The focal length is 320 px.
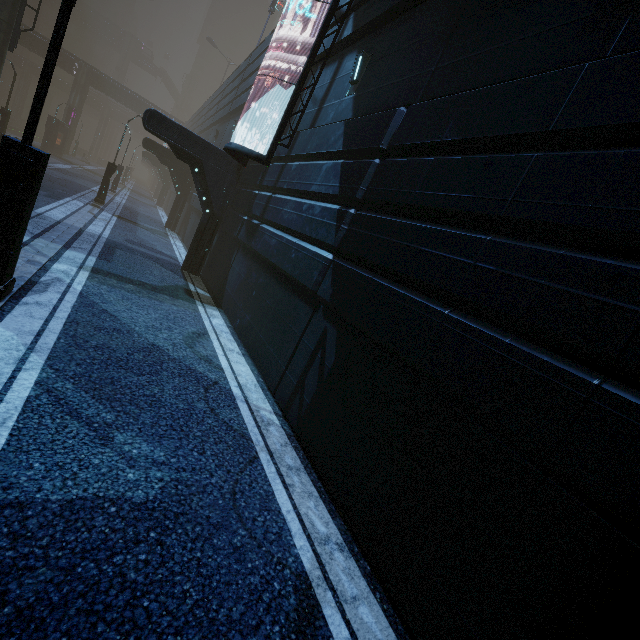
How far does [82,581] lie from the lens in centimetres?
242

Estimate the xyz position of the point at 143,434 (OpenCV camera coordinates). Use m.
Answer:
(-2.23, 1.45, 4.05)

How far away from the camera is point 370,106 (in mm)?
6762

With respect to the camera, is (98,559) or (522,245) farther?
(522,245)

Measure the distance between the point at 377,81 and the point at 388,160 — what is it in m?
2.83

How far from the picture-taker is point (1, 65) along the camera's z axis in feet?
56.9

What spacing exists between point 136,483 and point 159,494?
268 millimetres

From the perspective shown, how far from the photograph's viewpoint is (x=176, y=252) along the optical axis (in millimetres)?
16297

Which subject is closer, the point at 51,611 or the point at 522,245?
the point at 51,611

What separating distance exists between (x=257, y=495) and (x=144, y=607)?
1.64m

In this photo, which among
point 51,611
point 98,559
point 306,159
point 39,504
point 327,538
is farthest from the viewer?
point 306,159

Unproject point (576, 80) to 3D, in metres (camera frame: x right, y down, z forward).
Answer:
(2.60, -2.43, 3.25)

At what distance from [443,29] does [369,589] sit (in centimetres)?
839

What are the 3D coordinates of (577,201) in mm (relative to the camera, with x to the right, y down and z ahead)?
(2351, -1082, 2922)

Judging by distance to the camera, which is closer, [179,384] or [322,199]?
[179,384]

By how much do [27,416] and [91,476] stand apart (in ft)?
3.57

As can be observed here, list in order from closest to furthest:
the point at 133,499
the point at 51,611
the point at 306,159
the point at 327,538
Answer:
the point at 51,611, the point at 133,499, the point at 327,538, the point at 306,159

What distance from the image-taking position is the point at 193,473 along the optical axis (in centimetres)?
384

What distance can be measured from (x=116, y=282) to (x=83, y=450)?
6.29 metres

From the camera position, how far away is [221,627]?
8.39 ft

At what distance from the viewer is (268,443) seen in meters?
5.07

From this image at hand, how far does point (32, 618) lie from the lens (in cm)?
212

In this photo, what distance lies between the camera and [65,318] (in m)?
5.71
